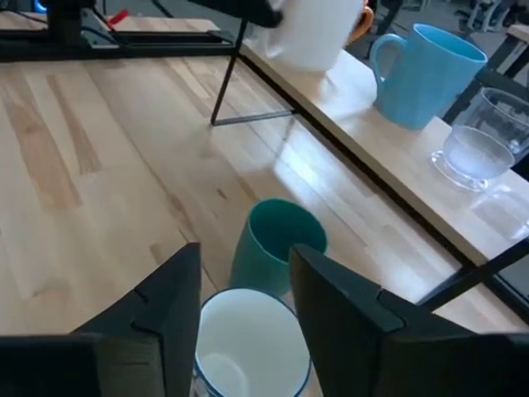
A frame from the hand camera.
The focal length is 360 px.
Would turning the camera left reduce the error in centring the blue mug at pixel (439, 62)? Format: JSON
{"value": "no"}
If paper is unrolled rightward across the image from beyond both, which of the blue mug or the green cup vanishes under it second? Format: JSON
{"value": "the blue mug"}
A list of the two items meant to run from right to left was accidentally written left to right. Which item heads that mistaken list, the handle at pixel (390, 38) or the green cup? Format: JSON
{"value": "the green cup"}
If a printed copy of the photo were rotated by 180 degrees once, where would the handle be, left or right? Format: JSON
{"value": "left"}
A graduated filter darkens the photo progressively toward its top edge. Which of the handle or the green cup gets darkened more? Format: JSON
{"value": "the handle"}
